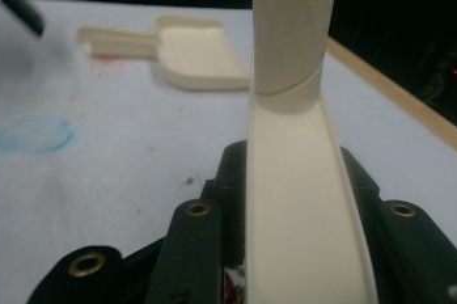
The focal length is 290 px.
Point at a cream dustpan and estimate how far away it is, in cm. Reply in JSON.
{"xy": [187, 43], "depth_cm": 38.1}
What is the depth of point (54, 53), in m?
0.304
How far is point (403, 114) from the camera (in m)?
0.362
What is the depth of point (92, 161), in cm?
20.9
